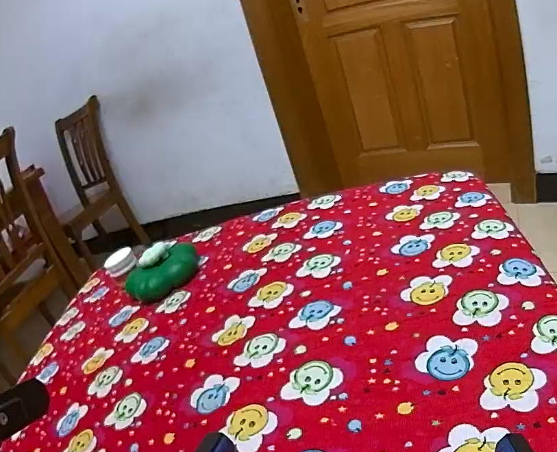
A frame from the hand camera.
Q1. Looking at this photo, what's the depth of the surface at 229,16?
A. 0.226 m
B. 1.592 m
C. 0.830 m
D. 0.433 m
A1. B.

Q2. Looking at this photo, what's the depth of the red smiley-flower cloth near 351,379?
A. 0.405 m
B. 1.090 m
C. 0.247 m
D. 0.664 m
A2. C.

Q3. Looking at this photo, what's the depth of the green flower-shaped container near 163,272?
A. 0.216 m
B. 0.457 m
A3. B.

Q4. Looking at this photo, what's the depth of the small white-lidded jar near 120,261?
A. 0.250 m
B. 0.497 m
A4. B.

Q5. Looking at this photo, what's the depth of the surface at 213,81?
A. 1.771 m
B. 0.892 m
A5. A.

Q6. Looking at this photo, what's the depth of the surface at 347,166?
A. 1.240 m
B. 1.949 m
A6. B.

